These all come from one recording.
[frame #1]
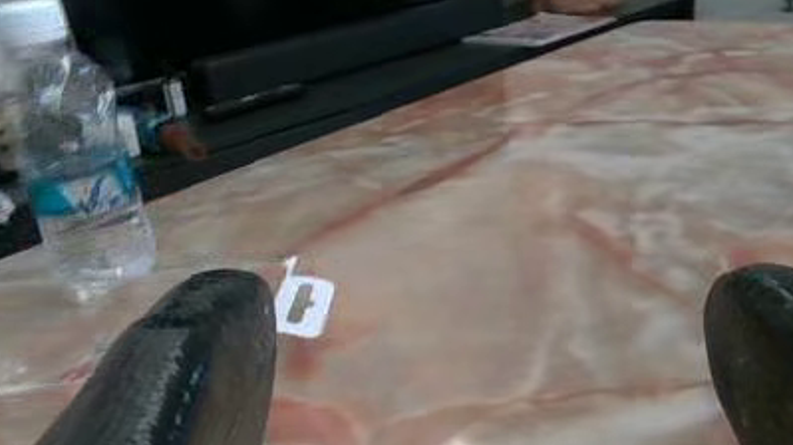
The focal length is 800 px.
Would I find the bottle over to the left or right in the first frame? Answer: left
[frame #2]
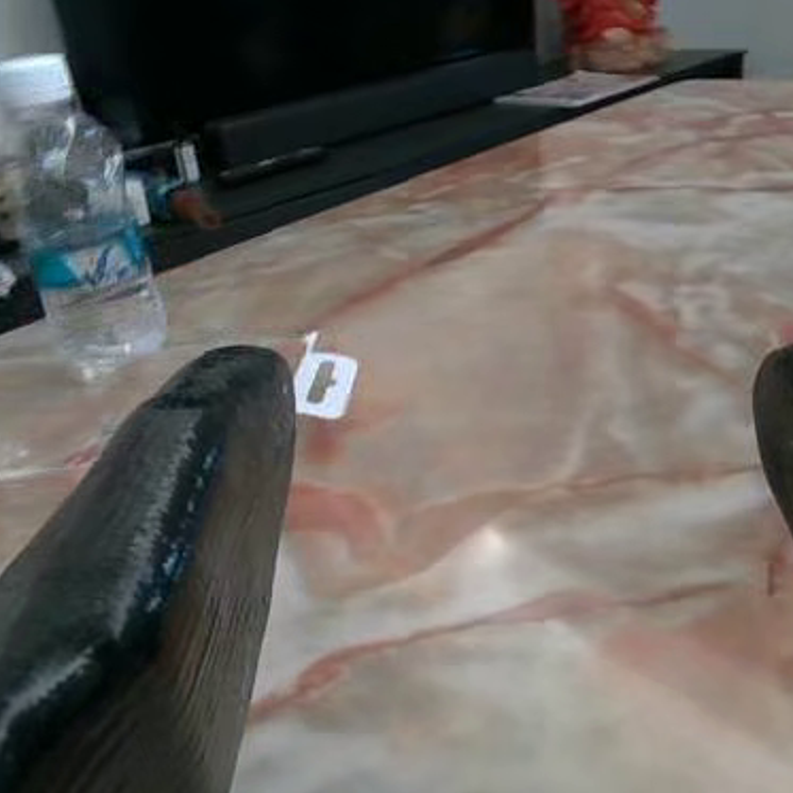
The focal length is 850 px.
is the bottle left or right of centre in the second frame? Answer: left
